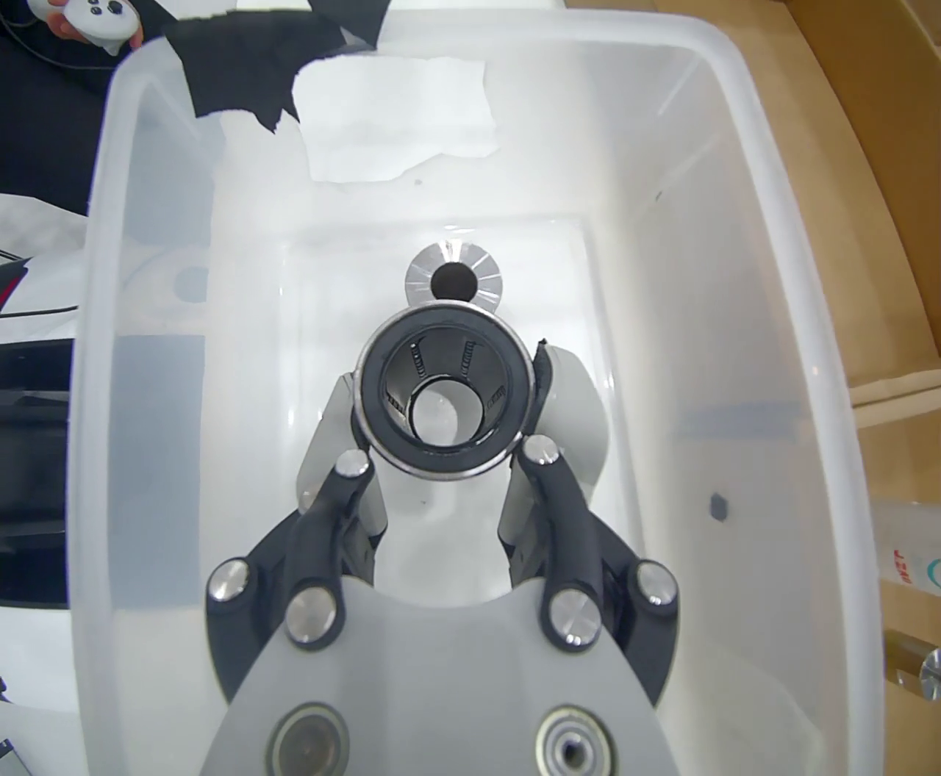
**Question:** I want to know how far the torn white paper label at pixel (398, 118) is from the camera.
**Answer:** 12.8 centimetres

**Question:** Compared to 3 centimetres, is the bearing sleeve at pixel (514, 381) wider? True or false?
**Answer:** true

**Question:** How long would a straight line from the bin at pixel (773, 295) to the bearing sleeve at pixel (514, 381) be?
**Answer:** 7.8 centimetres

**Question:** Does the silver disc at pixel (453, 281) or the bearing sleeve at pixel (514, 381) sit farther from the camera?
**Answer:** the silver disc

